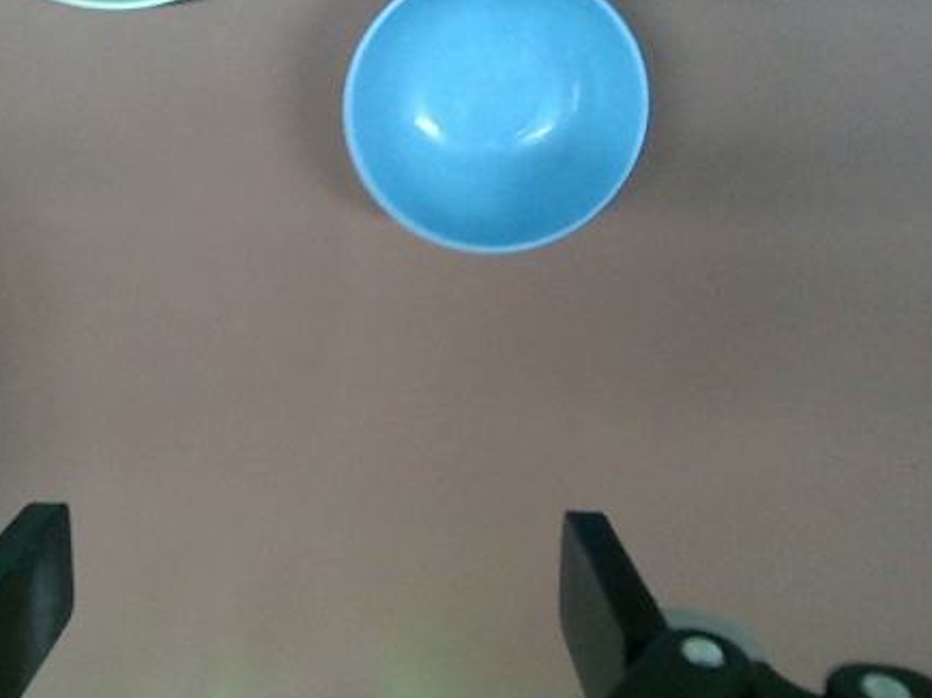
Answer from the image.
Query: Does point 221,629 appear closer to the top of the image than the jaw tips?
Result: no
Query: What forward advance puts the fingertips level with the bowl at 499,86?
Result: 10.2 inches
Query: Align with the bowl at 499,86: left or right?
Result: right
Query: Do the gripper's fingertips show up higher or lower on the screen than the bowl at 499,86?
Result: lower
